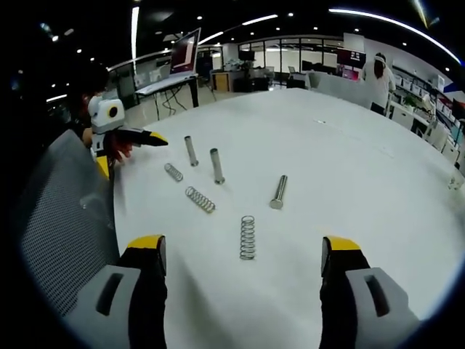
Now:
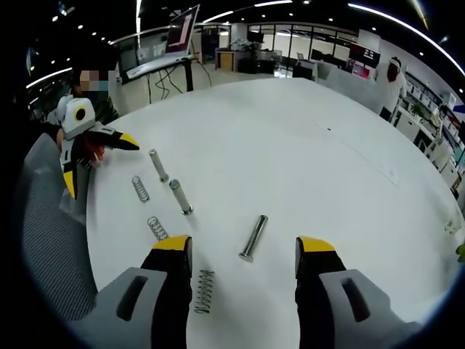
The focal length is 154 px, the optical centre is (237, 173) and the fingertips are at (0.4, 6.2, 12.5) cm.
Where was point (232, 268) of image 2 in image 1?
[267, 215]
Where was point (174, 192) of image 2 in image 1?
[212, 158]
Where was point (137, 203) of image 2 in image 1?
[171, 183]
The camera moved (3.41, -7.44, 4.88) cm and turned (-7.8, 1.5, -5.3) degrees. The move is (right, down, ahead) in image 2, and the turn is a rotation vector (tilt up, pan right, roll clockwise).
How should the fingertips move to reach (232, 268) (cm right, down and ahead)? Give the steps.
In image 1: (267, 215)
Lens distortion: too large to triangulate
Depth ≈ 14.8 cm
Right of the camera ≈ -0.6 cm
Down from the camera ≈ 10.6 cm
From the fingertips = (right, down, depth) - fingertips = (-0.6, 10.6, 14.8) - (0.4, 6.2, 12.5) = (-1.0, 4.4, 2.3) cm
If I closed now, would that point be between the fingertips? no
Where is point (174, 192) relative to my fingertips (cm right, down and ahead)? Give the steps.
In image 1: (212, 158)
Lens distortion: small
Corrected for the turn = (212, 158) rotated by (7.8, -1.5, 5.3) degrees = (210, 134)
Parallax in y = 134 - 192 = -58 px
Pixels from centre = 134 - 173 = -39 px
Depth = (focal length * move down - pixels from centre * move ahead) / parallax = (154 * (-7.44) - (-39) * 4.88) / (-58) = (-1145.76 - (-190.32)) / (-58) = -955.44 / (-58) = 16.5 cm
Right of the camera ≈ -7.2 cm
Down from the camera ≈ 2.2 cm
From the fingertips = (right, down, depth) - fingertips = (-7.2, 2.2, 16.5) - (0.4, 6.2, 12.5) = (-7.6, -4.0, 4.0) cm
If I closed now, would that point be between the fingertips? no
